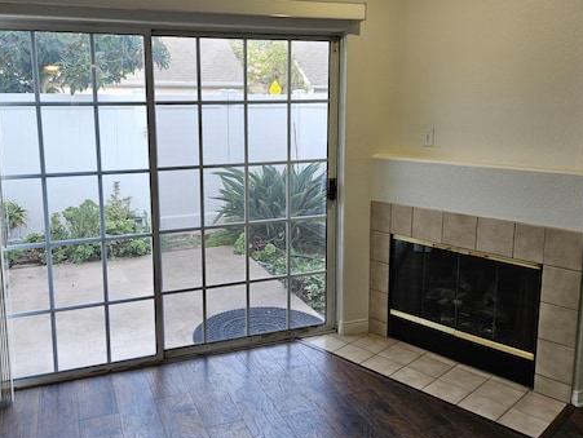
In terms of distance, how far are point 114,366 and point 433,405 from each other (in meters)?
1.72

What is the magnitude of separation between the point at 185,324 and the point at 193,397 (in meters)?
0.50

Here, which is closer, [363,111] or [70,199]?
[70,199]

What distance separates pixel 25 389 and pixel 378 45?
278 cm

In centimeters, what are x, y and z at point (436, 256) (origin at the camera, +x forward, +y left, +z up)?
(300, -84, -21)

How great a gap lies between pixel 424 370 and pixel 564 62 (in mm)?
1775

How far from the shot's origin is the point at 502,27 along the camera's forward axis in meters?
2.65

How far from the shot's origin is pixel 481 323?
2897 millimetres

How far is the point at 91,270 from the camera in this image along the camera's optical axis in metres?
2.68

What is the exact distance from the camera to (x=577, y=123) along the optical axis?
2488 mm

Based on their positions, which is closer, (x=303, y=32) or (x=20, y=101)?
(x=20, y=101)

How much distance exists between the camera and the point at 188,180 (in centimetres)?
282

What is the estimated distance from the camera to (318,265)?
3.30 metres

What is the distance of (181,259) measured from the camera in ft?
9.54

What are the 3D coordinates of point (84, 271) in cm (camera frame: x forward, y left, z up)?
(267, 112, -28)

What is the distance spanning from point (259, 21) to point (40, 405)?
229 cm

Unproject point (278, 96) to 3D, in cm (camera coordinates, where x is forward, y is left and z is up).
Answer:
(294, 8, 73)

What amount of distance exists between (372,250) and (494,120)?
1.07 metres

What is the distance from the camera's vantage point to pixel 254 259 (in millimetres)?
3093

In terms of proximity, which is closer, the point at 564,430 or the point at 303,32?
the point at 564,430

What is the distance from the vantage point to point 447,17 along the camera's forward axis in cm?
284
